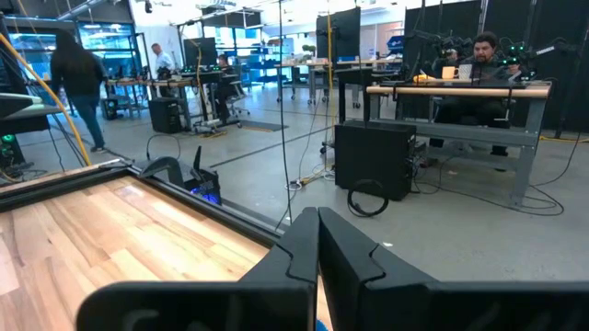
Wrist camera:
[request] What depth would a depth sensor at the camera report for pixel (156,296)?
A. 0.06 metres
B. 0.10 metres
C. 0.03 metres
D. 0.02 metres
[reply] C
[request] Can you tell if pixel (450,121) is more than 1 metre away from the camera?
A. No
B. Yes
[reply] B
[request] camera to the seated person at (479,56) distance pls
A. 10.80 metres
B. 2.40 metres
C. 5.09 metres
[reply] B
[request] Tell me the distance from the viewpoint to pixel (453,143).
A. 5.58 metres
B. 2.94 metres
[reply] B
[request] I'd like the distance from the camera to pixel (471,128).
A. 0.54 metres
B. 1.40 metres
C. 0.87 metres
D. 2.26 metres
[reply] D
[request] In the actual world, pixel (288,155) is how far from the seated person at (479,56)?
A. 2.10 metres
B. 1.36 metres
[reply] A
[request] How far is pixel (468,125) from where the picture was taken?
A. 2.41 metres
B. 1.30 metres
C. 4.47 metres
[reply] A
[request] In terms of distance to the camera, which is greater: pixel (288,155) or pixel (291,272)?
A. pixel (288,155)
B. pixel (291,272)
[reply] A
